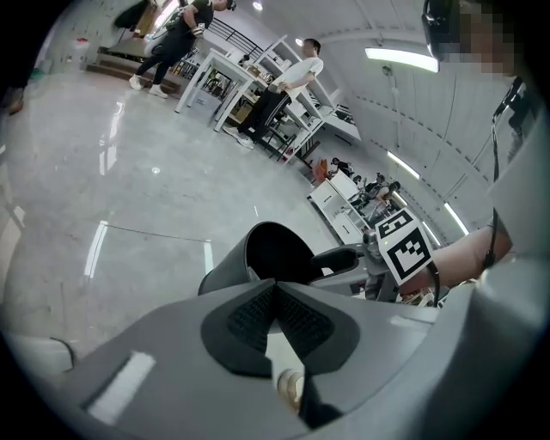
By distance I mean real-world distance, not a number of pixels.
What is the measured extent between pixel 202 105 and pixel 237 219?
2318 millimetres

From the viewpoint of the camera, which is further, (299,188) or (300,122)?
(300,122)

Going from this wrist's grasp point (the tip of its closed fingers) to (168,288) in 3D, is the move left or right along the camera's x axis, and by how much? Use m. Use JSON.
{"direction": "left", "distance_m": 0.259}

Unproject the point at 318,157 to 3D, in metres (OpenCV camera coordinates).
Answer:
(2.041, -2.655, 5.403)

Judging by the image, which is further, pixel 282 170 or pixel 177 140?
pixel 282 170

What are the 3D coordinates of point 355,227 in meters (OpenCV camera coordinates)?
(1.017, 0.136, 1.450)

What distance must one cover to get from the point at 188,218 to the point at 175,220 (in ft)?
0.152

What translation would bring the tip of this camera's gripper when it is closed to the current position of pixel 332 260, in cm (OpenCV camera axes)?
(11.7, 4.2, 14.5)

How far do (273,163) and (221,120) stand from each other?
42.69 inches

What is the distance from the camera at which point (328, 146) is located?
5.162 metres

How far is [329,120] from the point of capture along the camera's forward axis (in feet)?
16.160

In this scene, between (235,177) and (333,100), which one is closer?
(235,177)

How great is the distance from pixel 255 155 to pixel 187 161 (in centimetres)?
125.5

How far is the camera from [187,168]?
0.567 m

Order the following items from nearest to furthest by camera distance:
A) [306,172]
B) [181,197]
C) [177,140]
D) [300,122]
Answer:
[181,197] → [177,140] → [300,122] → [306,172]

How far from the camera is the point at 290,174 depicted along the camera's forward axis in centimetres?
262.8

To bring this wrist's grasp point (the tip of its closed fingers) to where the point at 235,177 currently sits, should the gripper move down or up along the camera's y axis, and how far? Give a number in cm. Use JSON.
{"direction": "up", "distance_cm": 31.7}

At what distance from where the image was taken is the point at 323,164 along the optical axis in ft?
13.313

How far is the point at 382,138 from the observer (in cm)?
313.2

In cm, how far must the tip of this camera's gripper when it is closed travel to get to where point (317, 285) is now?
10.2

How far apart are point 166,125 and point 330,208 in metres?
1.982

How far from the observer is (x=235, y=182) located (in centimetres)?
80.0

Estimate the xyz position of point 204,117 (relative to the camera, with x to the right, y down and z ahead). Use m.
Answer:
(-0.987, -1.420, 1.461)

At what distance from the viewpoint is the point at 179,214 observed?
38.9 centimetres

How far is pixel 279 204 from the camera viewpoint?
3.429 feet

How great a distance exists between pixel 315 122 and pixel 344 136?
306.9cm

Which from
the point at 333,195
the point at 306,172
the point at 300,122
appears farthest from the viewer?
the point at 306,172
